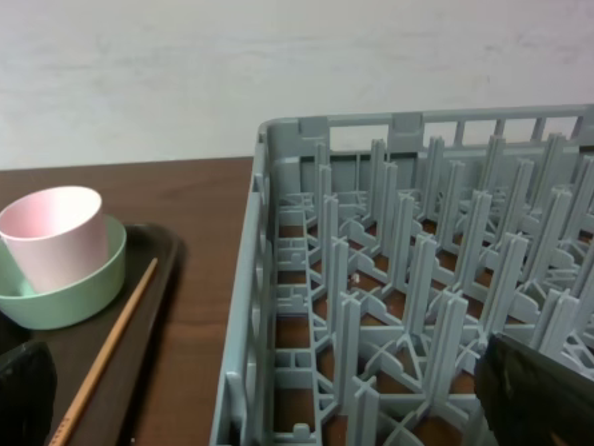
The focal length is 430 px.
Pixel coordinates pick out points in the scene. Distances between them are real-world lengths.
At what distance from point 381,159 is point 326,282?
166 mm

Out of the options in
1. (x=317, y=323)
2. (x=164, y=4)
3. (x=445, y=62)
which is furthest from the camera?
(x=445, y=62)

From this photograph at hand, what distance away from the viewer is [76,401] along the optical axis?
0.262 meters

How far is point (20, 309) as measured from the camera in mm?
297

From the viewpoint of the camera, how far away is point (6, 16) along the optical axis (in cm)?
50.5

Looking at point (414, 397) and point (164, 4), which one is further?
point (164, 4)

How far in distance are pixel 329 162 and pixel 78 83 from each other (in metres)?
0.356

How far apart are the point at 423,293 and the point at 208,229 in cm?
24.1

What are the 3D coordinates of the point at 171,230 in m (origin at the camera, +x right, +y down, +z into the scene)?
(-0.134, 0.008, 0.451)

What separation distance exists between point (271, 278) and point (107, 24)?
1.335 ft

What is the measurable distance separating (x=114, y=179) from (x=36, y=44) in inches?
7.73

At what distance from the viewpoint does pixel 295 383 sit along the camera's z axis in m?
0.275

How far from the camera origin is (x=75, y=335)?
0.315 metres

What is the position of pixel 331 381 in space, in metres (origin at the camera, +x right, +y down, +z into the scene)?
(0.021, 0.101, 0.280)

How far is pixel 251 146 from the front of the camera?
60.9 centimetres

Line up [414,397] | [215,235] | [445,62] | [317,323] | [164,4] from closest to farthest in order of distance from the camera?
[414,397]
[317,323]
[215,235]
[164,4]
[445,62]

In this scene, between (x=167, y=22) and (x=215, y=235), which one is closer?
(x=215, y=235)

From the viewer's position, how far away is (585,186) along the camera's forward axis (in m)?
0.390

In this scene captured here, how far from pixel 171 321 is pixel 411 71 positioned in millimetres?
433

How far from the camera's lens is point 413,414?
250 mm

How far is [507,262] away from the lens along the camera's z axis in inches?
11.02

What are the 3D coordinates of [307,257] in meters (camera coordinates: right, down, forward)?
(0.008, 0.030, 0.385)

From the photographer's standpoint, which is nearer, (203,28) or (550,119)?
(550,119)
